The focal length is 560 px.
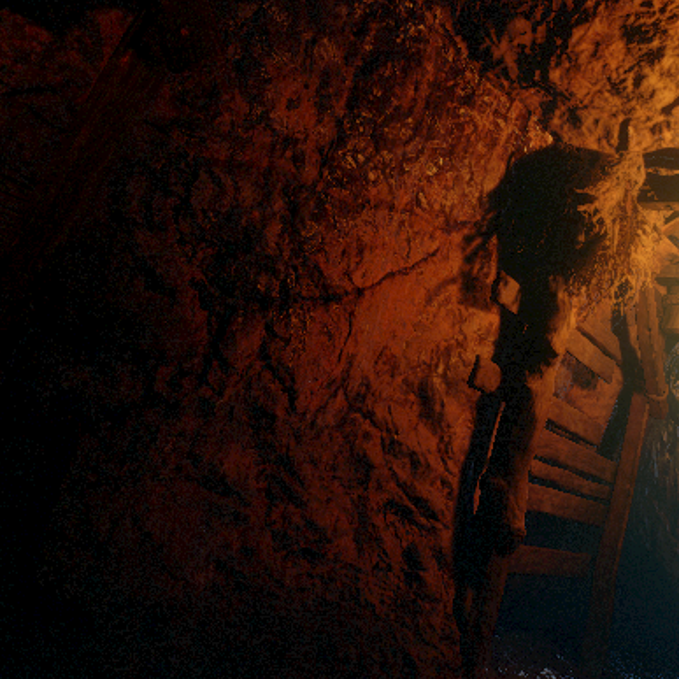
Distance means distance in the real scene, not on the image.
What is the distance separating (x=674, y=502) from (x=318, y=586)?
726 centimetres

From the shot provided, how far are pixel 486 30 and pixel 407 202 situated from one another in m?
1.36

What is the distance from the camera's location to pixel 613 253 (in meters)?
4.30

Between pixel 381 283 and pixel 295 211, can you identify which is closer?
pixel 295 211

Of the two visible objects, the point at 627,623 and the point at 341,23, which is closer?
the point at 341,23

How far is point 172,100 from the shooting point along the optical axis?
2.71 m

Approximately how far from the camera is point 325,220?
135 inches

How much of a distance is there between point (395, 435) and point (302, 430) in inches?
33.8

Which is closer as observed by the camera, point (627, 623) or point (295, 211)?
point (295, 211)

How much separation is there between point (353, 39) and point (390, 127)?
24.2 inches

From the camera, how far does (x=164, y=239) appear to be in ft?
9.27

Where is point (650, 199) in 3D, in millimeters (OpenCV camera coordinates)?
(2687, -1209, 4459)

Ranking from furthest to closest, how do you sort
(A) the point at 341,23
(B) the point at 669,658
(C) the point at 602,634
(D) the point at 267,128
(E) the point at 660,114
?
(B) the point at 669,658, (C) the point at 602,634, (E) the point at 660,114, (A) the point at 341,23, (D) the point at 267,128

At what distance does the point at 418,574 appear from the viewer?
429 cm

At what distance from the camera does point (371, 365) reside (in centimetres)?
396

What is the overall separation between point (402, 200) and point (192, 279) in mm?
1714

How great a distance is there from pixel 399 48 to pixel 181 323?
232 cm

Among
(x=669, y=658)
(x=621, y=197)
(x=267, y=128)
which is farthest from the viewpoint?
(x=669, y=658)

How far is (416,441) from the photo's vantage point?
434 centimetres

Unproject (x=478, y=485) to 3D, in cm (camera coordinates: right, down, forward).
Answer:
(118, 119, 484)

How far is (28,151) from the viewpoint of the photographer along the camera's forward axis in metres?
2.33

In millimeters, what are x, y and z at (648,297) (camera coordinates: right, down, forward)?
(3228, -438, 5532)

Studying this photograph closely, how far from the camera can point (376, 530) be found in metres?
4.31
